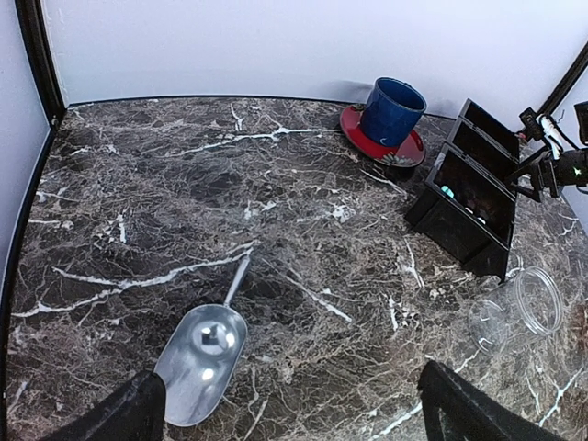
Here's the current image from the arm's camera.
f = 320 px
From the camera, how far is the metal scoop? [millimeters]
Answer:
213
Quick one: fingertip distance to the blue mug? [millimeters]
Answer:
423
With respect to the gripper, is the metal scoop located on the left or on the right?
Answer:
left
